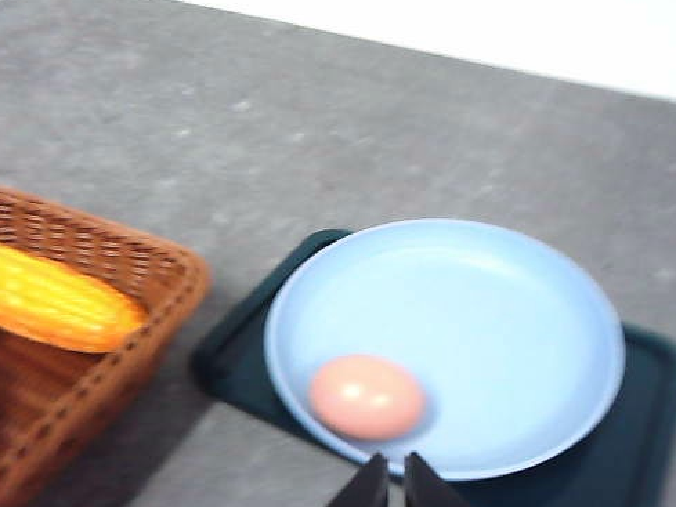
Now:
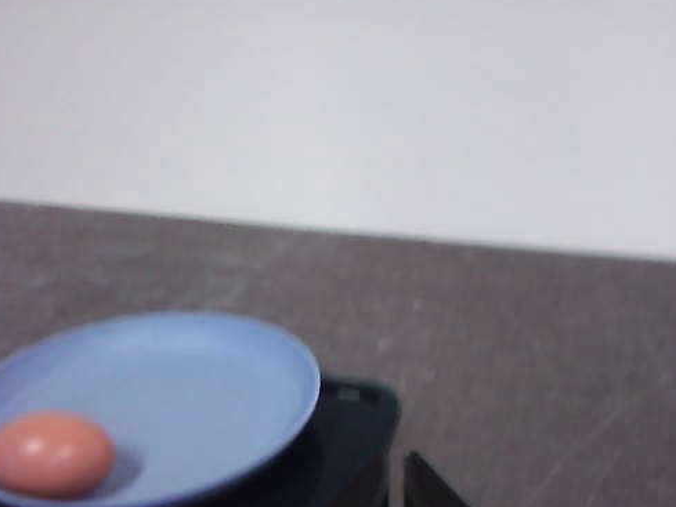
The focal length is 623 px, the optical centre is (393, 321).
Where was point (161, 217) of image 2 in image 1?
[402, 49]
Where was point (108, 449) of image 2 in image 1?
[421, 406]
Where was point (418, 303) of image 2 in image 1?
out of view
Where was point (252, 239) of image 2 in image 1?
[504, 93]
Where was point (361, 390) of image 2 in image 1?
[650, 347]
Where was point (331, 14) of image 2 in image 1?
out of view
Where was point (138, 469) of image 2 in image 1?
[435, 411]
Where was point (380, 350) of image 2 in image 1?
[663, 282]
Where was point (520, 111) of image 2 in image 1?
out of view
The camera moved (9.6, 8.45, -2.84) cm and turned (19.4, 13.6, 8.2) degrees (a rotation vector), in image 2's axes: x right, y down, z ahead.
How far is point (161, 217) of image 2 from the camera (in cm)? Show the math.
Match in image 1: (402, 49)
Lens distortion: small
Corrected for the turn = (402, 49) rotated by (-19.4, -13.6, -8.2) degrees = (234, 283)
Parallax in x = 234 - 161 = 73 px
Pixels from centre = 234 - 393 = -159 px
Depth = (focal length * move right - pixels from centre * move ahead) / parallax = (623 * 9.6 - (-159) * (-2.84)) / 73 = (5980.8 - 451.56) / 73 = 5529.24 / 73 = 75.7 cm
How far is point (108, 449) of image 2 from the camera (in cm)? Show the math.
Match in image 1: (421, 406)
Lens distortion: small
Corrected for the turn = (421, 406) rotated by (-19.4, -13.6, -8.2) degrees = (296, 650)
Parallax in y = 650 - 449 = 201 px
Pixels from centre = 650 - 321 = 329 px
Depth = (focal length * move down - pixels from centre * move ahead) / parallax = (623 * 8.45 - 329 * (-2.84)) / 201 = (5264.35 - (-934.36)) / 201 = 6198.71 / 201 = 30.8 cm
